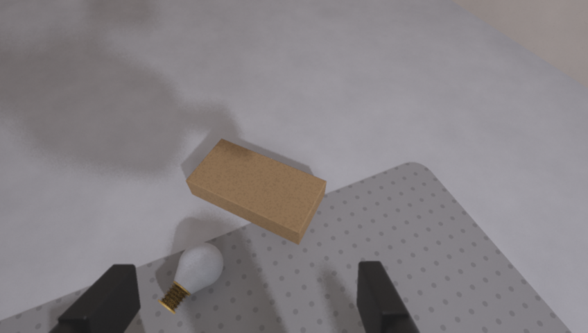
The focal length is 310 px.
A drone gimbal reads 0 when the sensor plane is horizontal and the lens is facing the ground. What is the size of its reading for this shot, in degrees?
37

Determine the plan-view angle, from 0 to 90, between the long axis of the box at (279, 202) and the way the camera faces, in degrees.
64

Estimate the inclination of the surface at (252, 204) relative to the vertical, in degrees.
90

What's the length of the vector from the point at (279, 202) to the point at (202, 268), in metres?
0.082

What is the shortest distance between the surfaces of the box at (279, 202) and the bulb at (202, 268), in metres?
0.038

